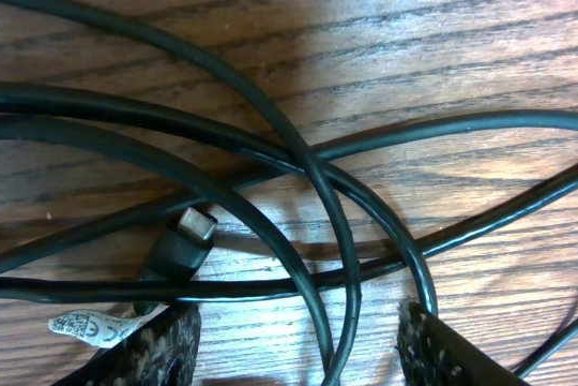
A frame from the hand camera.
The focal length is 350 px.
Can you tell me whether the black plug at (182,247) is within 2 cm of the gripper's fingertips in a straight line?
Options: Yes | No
No
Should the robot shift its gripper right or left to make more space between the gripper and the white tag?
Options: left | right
right
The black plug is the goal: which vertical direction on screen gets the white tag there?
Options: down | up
up
